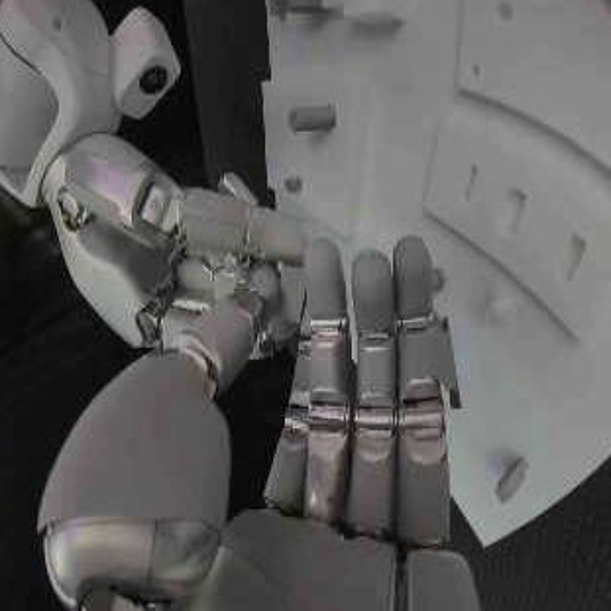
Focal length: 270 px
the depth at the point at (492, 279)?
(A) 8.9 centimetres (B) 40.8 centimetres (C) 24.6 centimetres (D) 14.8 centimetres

(D) 14.8 centimetres

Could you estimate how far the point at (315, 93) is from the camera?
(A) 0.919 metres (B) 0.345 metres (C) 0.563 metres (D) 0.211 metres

(D) 0.211 metres

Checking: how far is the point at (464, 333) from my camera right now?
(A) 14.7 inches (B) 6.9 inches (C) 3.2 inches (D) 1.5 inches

(B) 6.9 inches

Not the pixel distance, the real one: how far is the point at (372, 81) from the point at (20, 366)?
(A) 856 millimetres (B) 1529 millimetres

(B) 1529 millimetres

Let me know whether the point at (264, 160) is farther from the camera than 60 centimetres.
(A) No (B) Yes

(A) No

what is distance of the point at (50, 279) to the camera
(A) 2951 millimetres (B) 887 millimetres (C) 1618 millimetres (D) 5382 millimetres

(B) 887 millimetres

